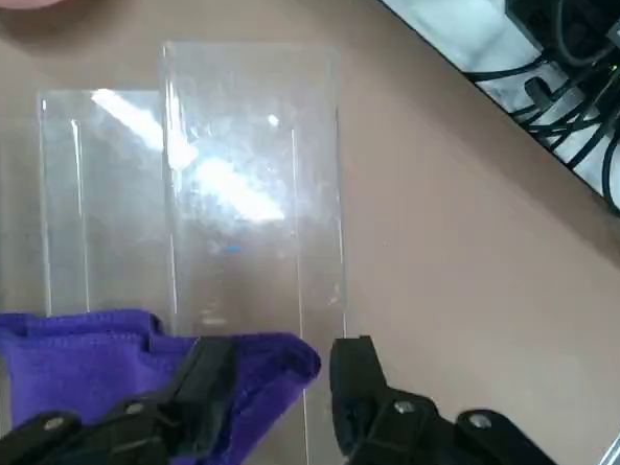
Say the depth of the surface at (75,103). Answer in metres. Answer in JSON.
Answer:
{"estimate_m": 0.309}
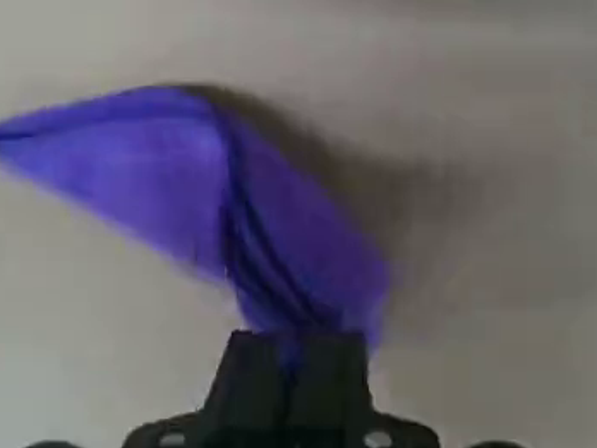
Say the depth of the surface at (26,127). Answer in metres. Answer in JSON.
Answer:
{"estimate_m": 0.313}
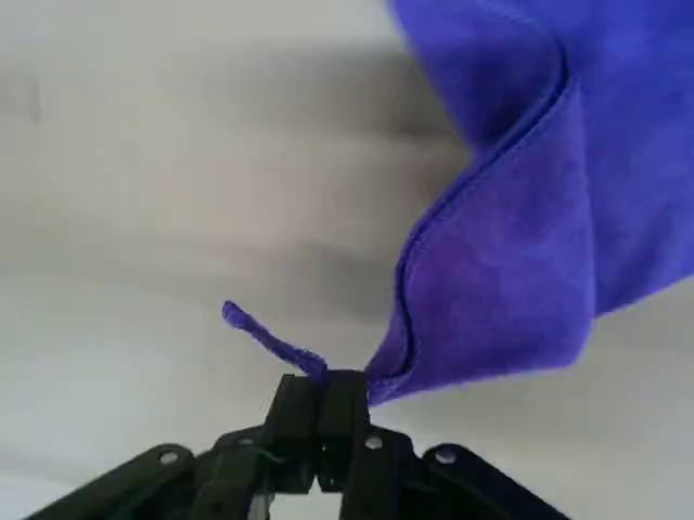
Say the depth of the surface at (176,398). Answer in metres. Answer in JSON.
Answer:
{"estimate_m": 0.327}
